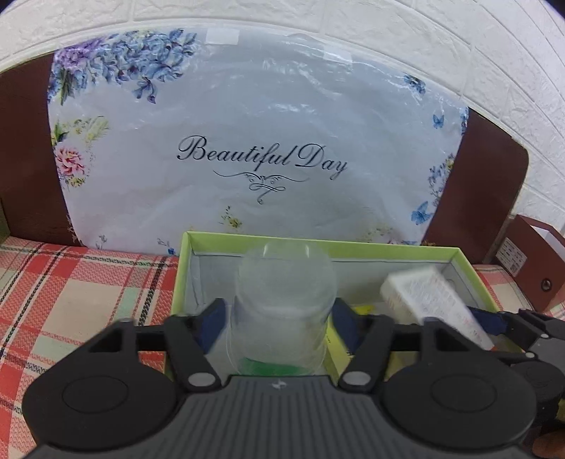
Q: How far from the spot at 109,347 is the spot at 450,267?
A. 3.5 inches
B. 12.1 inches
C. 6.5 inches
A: B
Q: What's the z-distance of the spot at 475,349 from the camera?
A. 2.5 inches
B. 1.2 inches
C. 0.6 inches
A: A
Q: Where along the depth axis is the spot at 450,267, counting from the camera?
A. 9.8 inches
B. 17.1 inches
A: A
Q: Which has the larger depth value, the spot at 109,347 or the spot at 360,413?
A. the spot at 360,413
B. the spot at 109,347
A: B
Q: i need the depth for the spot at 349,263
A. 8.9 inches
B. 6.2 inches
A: A
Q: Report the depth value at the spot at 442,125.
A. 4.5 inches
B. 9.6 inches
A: B
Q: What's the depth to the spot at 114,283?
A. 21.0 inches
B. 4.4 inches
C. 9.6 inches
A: C
